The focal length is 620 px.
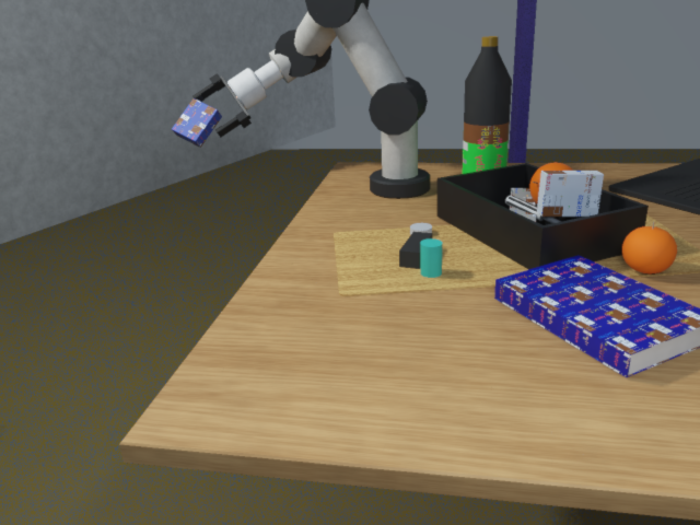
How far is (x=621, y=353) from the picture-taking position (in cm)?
67.4

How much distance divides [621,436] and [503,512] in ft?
4.023

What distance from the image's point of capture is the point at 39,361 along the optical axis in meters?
2.521

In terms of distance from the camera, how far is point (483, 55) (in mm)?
1156

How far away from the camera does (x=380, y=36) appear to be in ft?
4.020

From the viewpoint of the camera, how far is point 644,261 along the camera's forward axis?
0.880m

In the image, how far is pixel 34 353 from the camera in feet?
8.458

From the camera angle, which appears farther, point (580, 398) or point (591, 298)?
point (591, 298)

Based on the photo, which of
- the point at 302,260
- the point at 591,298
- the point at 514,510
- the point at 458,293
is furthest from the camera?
the point at 514,510

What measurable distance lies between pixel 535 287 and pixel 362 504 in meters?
1.147

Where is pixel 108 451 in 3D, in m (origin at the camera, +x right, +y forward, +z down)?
(-0.778, 1.999, 0.608)

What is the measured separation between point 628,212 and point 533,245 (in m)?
0.164

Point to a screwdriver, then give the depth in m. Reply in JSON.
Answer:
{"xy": [527, 208], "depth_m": 1.041}

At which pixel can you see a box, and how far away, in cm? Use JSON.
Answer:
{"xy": [197, 123], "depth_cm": 138.7}

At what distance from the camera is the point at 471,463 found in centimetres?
57.1

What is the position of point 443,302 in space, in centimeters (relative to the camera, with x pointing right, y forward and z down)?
(13.0, 86.2, 5.6)

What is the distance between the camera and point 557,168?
3.423 ft

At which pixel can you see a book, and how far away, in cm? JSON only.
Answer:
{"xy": [604, 313], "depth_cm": 74.8}

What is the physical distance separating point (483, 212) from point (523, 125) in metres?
1.190

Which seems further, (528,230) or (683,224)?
(683,224)
